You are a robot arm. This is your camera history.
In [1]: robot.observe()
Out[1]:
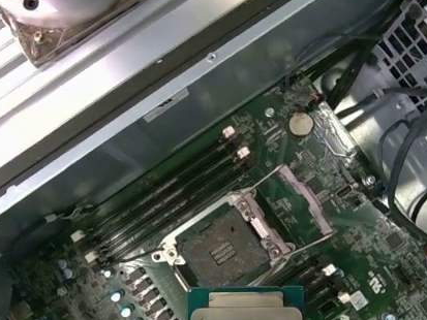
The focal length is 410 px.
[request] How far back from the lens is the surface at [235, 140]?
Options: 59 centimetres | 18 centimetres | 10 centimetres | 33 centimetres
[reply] 33 centimetres
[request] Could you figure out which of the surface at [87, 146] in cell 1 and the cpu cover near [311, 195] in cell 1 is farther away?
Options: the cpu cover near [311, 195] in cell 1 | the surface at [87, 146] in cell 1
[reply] the cpu cover near [311, 195] in cell 1
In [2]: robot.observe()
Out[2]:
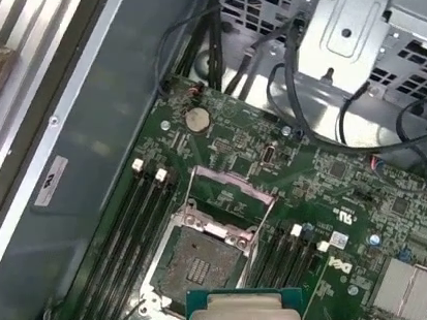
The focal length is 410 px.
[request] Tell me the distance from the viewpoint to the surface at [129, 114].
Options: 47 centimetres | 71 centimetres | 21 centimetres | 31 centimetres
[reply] 31 centimetres
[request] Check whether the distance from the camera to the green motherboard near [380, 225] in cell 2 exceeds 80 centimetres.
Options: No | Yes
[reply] No
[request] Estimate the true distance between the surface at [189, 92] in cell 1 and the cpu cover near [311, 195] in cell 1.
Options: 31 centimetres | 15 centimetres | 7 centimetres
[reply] 15 centimetres
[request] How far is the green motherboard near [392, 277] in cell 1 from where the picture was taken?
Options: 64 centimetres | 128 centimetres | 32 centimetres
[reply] 32 centimetres
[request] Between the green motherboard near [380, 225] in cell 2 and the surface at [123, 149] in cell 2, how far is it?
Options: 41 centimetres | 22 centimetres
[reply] 22 centimetres
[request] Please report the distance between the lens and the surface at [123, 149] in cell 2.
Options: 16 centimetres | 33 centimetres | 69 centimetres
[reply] 33 centimetres
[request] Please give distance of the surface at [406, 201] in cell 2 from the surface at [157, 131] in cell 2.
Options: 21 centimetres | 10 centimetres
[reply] 21 centimetres
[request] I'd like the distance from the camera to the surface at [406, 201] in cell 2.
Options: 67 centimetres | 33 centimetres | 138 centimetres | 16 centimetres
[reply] 33 centimetres
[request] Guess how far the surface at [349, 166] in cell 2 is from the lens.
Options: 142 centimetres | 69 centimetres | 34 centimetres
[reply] 34 centimetres
